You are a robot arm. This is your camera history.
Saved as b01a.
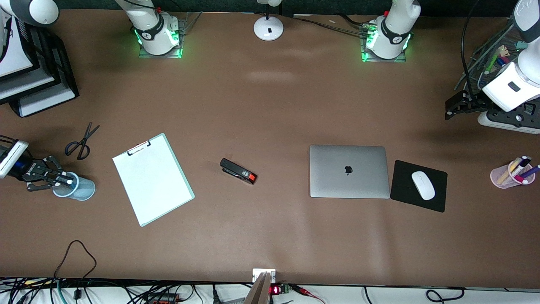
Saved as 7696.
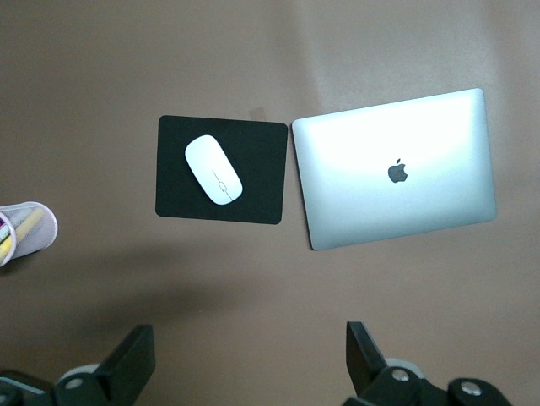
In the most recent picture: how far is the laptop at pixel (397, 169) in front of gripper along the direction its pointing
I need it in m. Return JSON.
{"answer_m": 0.361}

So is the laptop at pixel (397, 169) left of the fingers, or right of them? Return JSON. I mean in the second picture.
{"answer": "right"}

